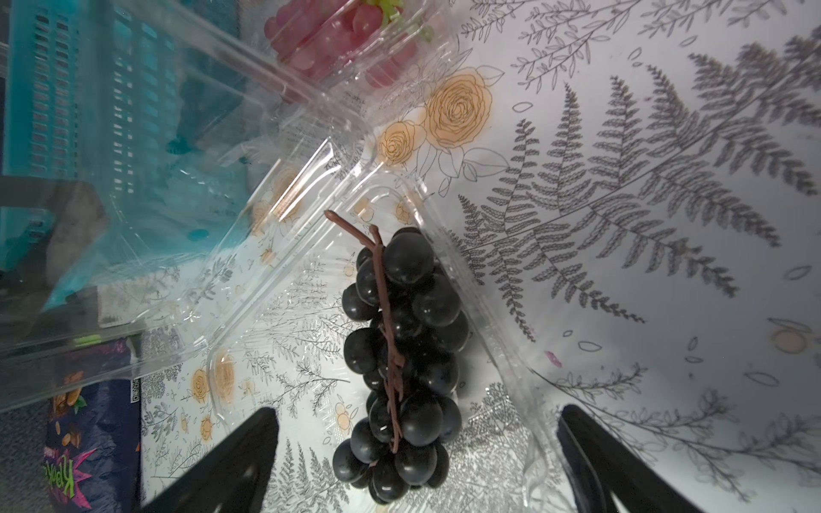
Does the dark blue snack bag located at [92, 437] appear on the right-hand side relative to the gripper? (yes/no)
no
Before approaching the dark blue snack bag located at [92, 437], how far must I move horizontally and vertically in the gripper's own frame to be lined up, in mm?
left 363, then down 223
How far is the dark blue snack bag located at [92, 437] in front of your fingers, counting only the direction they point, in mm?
140
